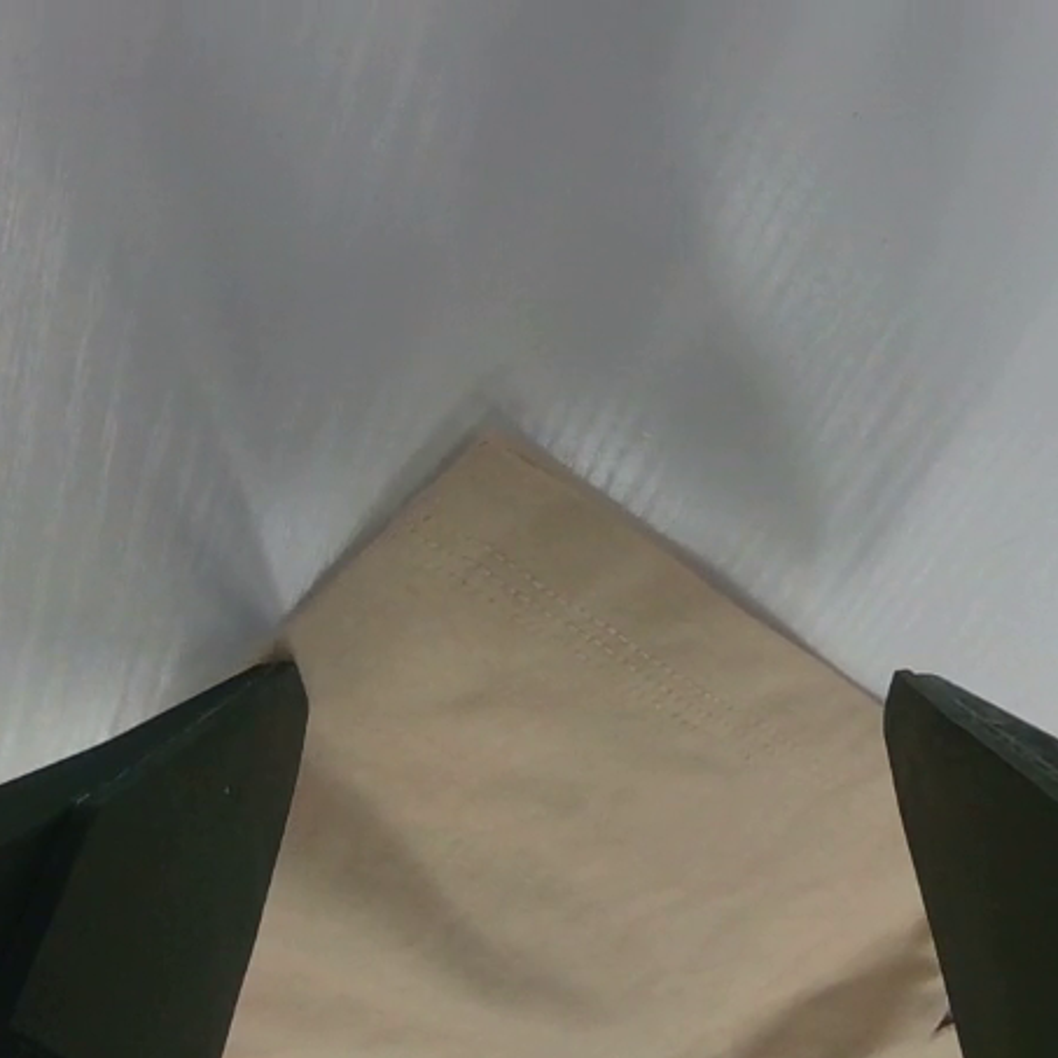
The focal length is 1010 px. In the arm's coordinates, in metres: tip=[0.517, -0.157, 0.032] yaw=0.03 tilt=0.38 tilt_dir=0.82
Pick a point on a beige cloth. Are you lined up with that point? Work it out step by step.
Beige cloth: at (592, 928)
Going straight down, the gripper lands at: (568, 637)
Offset right in the picture ≈ 0.005 m
Offset up in the picture ≈ -0.080 m
Picture right, in the arm's axes = (cos(yaw), sin(yaw)) = (cos(0.03), sin(0.03)) = (1.000, 0.030)
Picture up, in the arm's axes = (-sin(yaw), cos(yaw)) = (-0.030, 1.000)
Move = offset right · picture right + offset up · picture up = 0.005 · (1.000, 0.030) + (-0.080) · (-0.030, 1.000) = (0.007, -0.080) m
Goal = tip + move = (0.517, -0.157) + (0.007, -0.080) = (0.524, -0.237) m
Distance to move = √(0.007² + (-0.080)²) = 0.080 m
Lined up (within 0.02 m)? 0.080 ≥ 0.02, so no
